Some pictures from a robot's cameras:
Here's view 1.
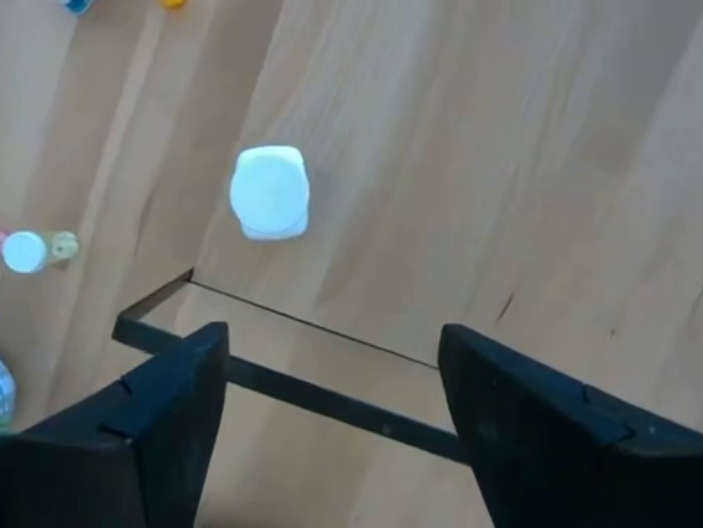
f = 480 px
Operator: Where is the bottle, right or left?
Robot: left
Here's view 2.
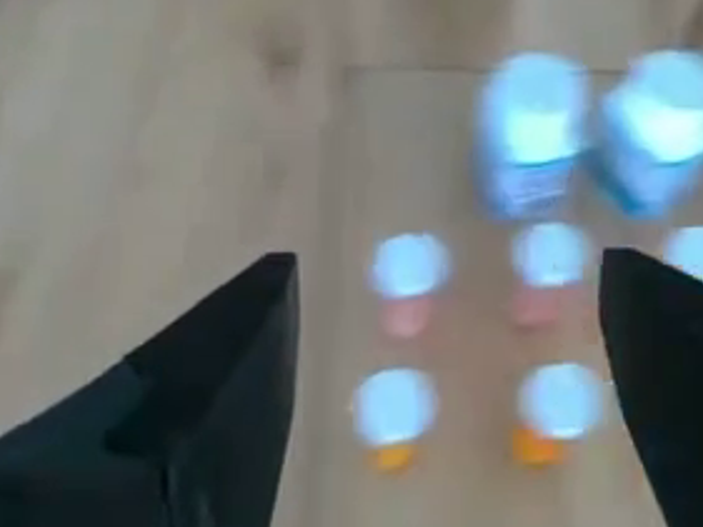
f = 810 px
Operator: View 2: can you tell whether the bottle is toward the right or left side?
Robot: right
